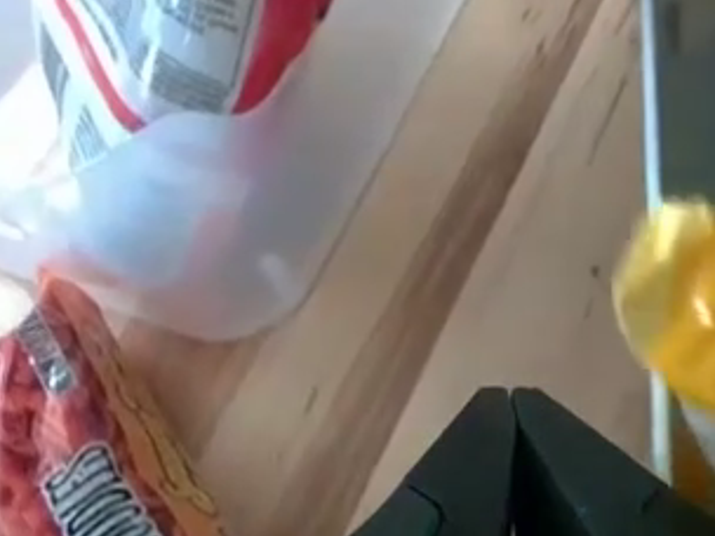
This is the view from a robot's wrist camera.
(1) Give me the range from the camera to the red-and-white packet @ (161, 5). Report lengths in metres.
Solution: 0.164 metres
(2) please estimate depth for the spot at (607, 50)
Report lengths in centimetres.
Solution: 22.4 centimetres
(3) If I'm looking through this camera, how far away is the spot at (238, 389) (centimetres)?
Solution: 20.3 centimetres
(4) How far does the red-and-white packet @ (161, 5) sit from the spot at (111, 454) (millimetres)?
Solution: 92 millimetres
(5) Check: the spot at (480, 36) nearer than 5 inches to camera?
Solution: no
